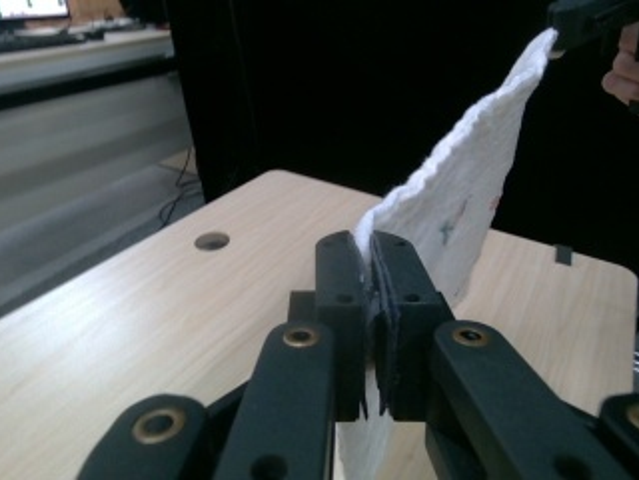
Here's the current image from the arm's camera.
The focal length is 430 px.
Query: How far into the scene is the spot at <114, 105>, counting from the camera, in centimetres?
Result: 155.9 centimetres.
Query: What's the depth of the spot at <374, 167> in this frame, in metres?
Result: 1.166 metres.
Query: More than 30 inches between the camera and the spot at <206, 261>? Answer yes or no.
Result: No.
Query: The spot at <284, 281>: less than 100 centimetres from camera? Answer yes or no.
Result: Yes.
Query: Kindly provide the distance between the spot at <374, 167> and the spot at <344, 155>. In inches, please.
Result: 3.6 inches.
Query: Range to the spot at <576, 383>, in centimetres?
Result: 41.2 centimetres.
